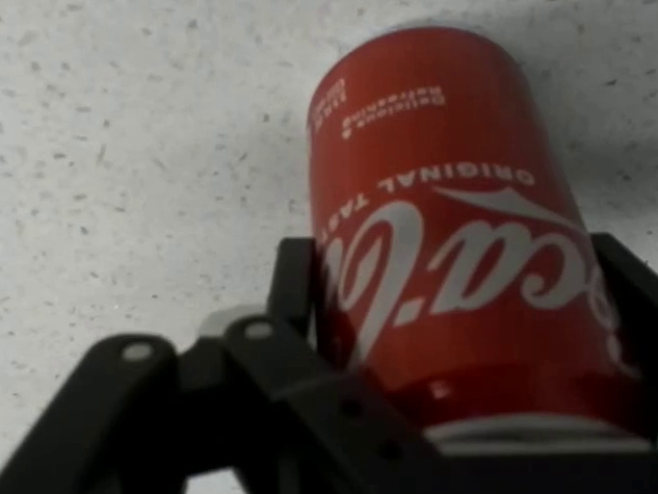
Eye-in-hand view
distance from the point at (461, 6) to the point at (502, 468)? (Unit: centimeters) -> 11.6 cm.
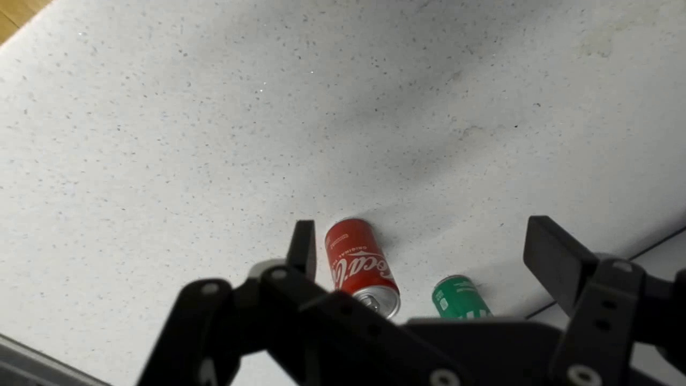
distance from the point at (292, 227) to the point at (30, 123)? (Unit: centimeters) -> 24.0 cm.
